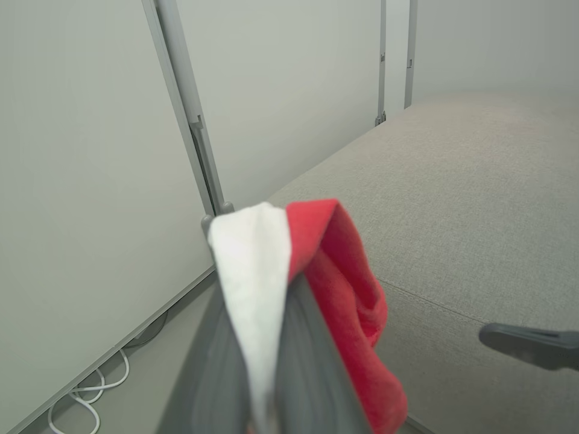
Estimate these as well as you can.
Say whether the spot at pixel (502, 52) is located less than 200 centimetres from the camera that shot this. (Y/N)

Y

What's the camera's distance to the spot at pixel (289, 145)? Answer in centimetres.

about 93.9 centimetres

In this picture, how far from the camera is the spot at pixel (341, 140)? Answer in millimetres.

about 1167 millimetres

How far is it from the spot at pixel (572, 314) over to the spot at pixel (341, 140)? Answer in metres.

about 0.939 metres

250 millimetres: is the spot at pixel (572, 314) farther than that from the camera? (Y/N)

Y

